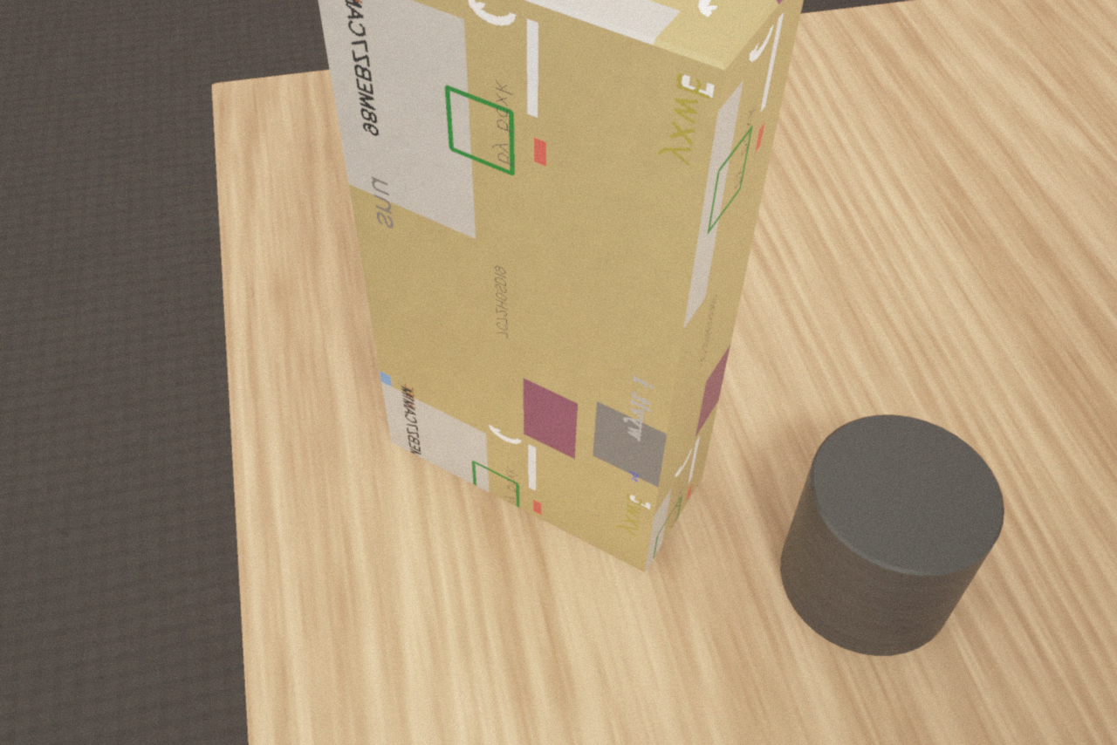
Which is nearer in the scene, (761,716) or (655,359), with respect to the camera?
(655,359)

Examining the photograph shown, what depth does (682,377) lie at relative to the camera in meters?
0.25

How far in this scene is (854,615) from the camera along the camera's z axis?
0.28m

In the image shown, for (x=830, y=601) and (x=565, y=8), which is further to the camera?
(x=830, y=601)

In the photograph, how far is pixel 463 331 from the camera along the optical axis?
27.5 cm

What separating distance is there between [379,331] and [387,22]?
0.10 meters

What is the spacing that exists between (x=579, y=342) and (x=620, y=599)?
87 millimetres

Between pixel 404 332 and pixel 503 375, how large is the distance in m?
0.03

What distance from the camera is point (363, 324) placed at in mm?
368

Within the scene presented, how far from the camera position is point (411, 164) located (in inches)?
9.49

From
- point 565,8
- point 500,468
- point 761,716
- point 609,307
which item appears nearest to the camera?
point 565,8

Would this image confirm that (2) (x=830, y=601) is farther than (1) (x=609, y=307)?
Yes

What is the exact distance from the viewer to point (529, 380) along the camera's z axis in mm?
275

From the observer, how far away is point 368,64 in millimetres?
226

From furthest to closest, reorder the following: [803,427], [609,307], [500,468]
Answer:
[803,427] > [500,468] > [609,307]

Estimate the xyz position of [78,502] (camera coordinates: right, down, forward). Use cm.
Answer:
(-51.6, 13.9, 120.0)

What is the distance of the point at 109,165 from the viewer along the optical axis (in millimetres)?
1546

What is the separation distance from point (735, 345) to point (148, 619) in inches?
36.18

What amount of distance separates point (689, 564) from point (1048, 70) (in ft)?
0.94

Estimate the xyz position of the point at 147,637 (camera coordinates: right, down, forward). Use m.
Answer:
(-0.405, 0.261, 1.103)

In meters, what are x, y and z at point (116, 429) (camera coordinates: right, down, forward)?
(-0.499, 0.064, 1.261)

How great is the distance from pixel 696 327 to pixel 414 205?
69 millimetres

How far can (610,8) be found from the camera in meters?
0.19
